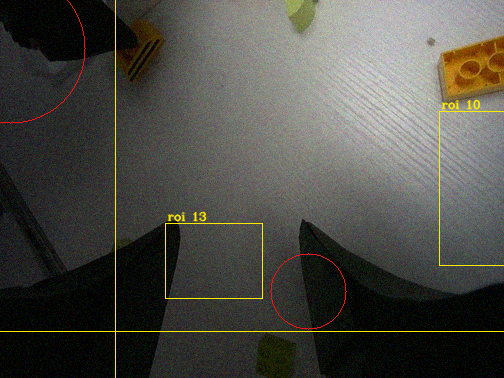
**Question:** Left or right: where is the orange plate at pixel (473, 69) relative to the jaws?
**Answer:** right

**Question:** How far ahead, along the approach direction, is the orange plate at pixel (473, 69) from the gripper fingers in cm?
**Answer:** 12.6 cm

